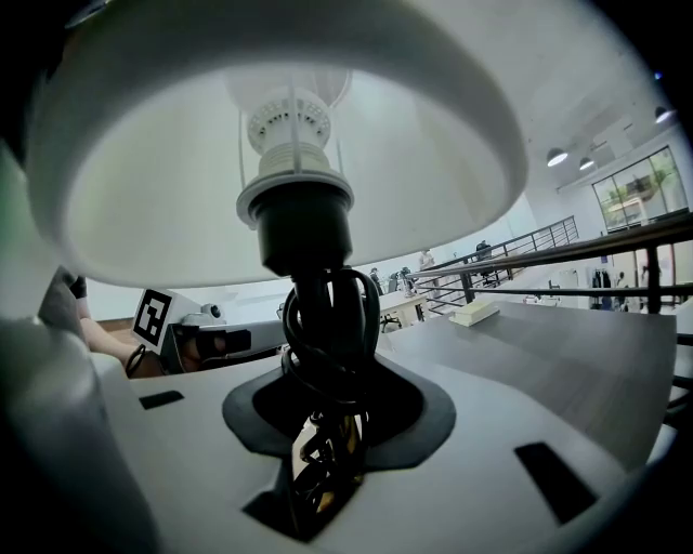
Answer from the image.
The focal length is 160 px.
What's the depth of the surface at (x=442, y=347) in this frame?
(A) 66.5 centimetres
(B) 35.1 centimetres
A
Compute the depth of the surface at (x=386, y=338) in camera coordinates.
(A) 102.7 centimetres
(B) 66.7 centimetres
A
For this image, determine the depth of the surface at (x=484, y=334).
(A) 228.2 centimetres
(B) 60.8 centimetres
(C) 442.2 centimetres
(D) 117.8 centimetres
B
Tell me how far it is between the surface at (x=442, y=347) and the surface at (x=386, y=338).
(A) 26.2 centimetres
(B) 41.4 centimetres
B
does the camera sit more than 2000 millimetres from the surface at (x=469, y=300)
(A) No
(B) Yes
A
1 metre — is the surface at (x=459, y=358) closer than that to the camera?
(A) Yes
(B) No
A
